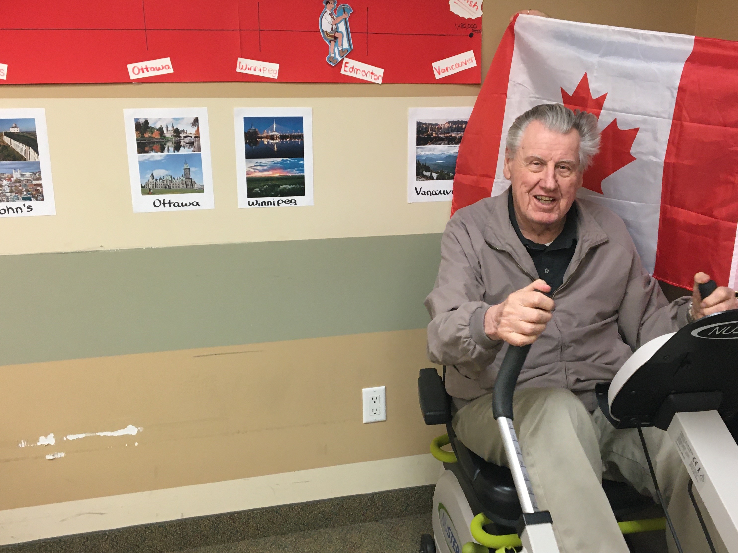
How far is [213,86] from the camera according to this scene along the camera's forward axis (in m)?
2.02

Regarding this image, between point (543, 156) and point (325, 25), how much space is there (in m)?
0.76

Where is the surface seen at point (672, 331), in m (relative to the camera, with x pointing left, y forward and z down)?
(-0.80, 1.83, 0.15)

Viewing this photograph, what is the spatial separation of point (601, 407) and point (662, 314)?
0.32 meters

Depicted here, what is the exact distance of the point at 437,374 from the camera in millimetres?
1817

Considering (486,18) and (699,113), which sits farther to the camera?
(486,18)

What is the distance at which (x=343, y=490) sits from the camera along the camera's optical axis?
241 centimetres

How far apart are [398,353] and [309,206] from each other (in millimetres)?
569

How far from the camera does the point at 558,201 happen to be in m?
1.72

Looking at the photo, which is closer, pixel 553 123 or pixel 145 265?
pixel 553 123

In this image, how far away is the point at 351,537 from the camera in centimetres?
237

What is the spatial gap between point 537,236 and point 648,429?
1.80ft

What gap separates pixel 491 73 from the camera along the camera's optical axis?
2.05 meters

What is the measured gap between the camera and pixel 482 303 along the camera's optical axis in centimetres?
157

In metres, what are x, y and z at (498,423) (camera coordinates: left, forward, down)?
(-0.25, 1.34, 0.28)

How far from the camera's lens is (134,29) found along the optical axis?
6.35ft

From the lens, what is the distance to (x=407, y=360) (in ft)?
7.68

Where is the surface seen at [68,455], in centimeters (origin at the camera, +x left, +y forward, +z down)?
(90, 218, 54)

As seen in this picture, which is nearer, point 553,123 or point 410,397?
point 553,123

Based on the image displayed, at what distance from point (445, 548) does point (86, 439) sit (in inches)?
44.0

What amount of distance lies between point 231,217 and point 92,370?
0.61 m
